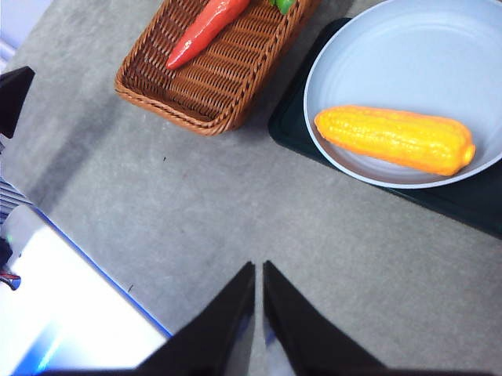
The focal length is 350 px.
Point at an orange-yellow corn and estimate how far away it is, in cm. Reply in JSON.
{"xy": [394, 139], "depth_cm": 29.0}
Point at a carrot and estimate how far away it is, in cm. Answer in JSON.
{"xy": [205, 30], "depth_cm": 44.0}
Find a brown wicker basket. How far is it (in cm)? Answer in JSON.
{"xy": [212, 86], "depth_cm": 43.7}
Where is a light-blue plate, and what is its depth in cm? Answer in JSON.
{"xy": [408, 55], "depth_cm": 35.3}
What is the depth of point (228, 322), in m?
0.080
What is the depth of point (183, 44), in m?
0.447
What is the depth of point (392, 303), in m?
0.291
